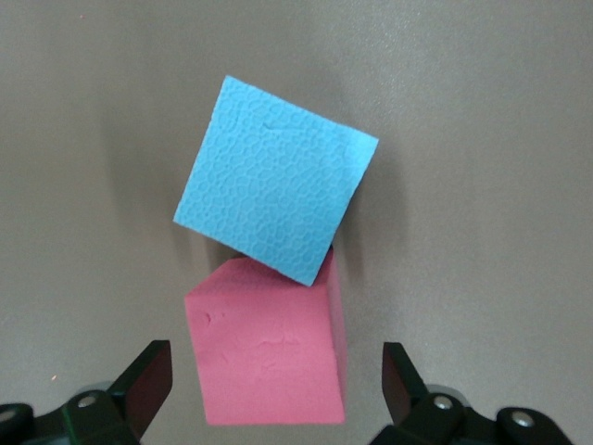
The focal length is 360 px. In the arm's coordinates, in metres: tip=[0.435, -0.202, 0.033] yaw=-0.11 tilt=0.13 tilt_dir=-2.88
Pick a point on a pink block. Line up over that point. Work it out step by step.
Pink block: at (269, 336)
Spot straight below the gripper: (276, 362)
Error right in the picture ≈ 0.001 m
Error up in the picture ≈ 0.022 m
Picture right, in the arm's axes = (cos(yaw), sin(yaw)) = (cos(-0.11), sin(-0.11)) = (0.994, -0.110)
Picture up, in the arm's axes = (-sin(yaw), cos(yaw)) = (0.110, 0.994)
Move = error right × picture right + error up × picture up = 0.001 × (0.994, -0.110) + 0.022 × (0.110, 0.994) = (0.003, 0.022) m
Goal = tip + move = (0.435, -0.202) + (0.003, 0.022) = (0.438, -0.180) m
Distance to move = √(0.003² + 0.022²) = 0.022 m
Already lined up (within 0.02 m)? 0.022 ≥ 0.02, so no
